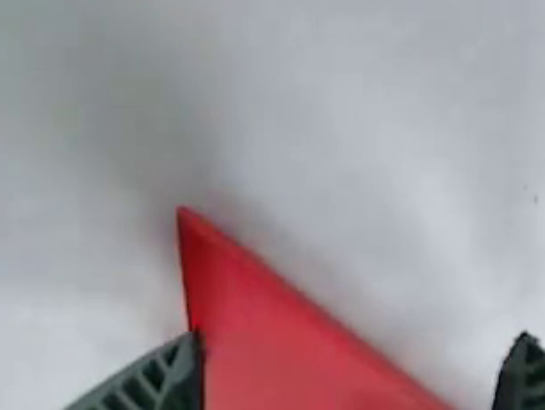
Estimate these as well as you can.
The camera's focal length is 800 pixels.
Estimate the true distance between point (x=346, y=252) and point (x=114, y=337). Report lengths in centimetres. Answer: 4.0 centimetres
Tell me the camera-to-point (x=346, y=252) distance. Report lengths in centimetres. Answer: 13.1 centimetres
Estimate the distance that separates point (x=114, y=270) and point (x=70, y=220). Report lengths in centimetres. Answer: 1.1 centimetres
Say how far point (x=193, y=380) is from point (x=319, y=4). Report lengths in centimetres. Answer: 5.7 centimetres
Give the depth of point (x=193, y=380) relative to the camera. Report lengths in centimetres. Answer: 11.2 centimetres
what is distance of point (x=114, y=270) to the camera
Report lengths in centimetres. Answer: 12.8 centimetres
